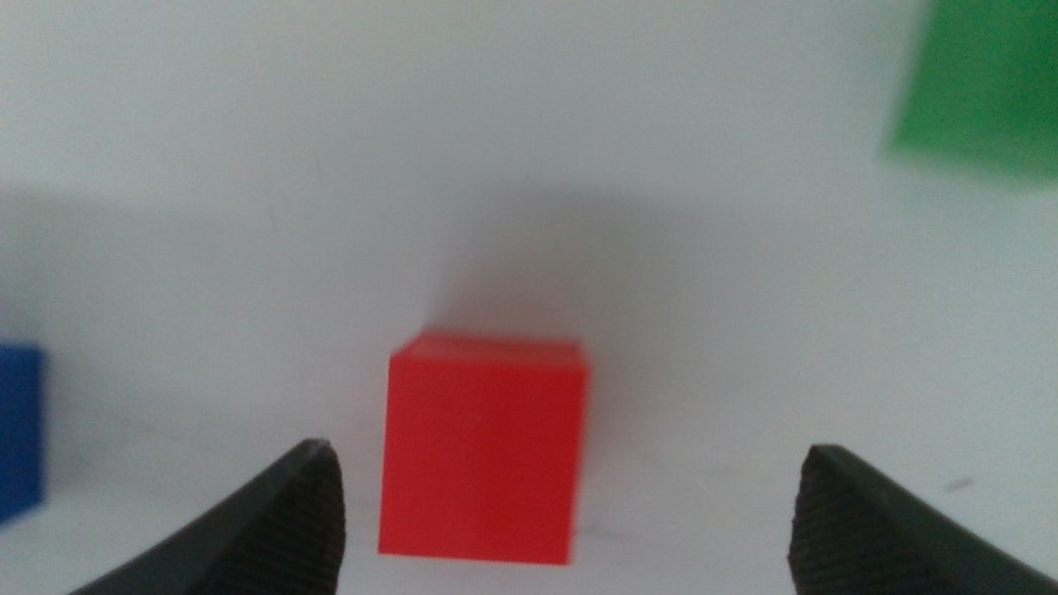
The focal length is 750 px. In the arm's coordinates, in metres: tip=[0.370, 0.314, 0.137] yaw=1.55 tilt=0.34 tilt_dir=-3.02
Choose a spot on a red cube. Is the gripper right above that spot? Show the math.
Red cube: at (486, 404)
Going straight down, the gripper lands at: (570, 433)
Gap right in the picture: about -0.019 m
Gap up in the picture: about 0.007 m
Picture right, in the arm's axes = (cos(yaw), sin(yaw)) = (cos(1.55), sin(1.55)) = (0.021, 1.000)
Picture up, in the arm's axes = (-sin(yaw), cos(yaw)) = (-1.000, 0.021)
Move = gap right * picture right + gap up * picture up = -0.019 * (0.021, 1.000) + 0.007 * (-1.000, 0.021) = (-0.007, -0.019) m
New position = tip + move = (0.370, 0.314) + (-0.007, -0.019) = (0.363, 0.295) m
Distance to move = sqrt((-0.007)^2 + (-0.019)^2) = 0.02025 m
Lined up (within 0.02 m)? 0.02025 >= 0.02, so no
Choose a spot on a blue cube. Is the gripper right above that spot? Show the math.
Blue cube: at (20, 356)
Going straight down, the gripper lands at: (570, 433)
Gap right in the picture: about -0.168 m
Gap up in the picture: about 0.011 m
Picture right, in the arm's axes = (cos(yaw), sin(yaw)) = (cos(1.55), sin(1.55)) = (0.021, 1.000)
Picture up, in the arm's axes = (-sin(yaw), cos(yaw)) = (-1.000, 0.021)
Move = gap right * picture right + gap up * picture up = -0.168 * (0.021, 1.000) + 0.011 * (-1.000, 0.021) = (-0.015, -0.168) m
New position = tip + move = (0.370, 0.314) + (-0.015, -0.168) = (0.355, 0.146) m
Distance to move = sqrt((-0.015)^2 + (-0.168)^2) = 0.169 m
Lined up (within 0.02 m)? 0.169 >= 0.02, so no
